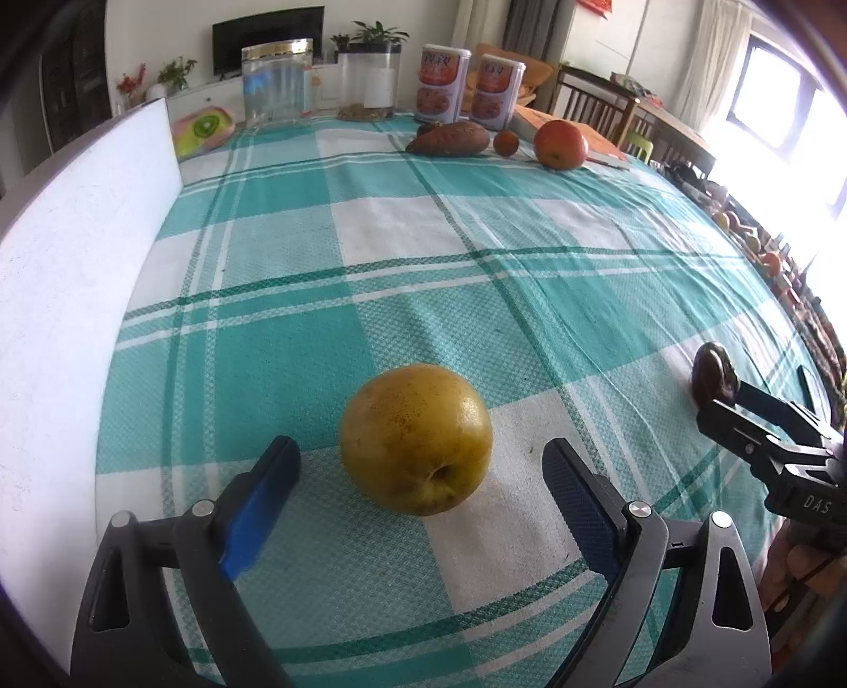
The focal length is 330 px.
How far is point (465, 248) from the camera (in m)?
0.20
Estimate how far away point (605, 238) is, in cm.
24.6
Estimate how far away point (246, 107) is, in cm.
28.4
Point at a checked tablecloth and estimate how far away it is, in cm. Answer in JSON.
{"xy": [402, 238], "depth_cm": 19.8}
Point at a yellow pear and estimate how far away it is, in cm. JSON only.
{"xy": [416, 437], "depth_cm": 8.2}
